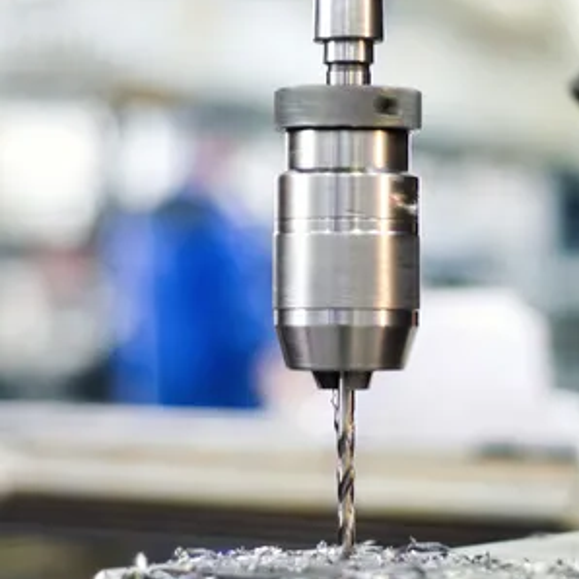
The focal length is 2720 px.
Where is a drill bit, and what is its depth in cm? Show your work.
Position in the image: (346, 463)
Edge pixels: (344, 374), (346, 556)
Apparent size = sqrt((346 - 344)^2 + (556 - 374)^2) = 182 px
True size ≈ 6.2 cm
Depth = focal length * true size / apparent size = 2720 * 6.2 / 182 = 92.7 cm
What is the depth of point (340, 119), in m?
0.88
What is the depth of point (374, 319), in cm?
88.1
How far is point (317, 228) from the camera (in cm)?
87.4
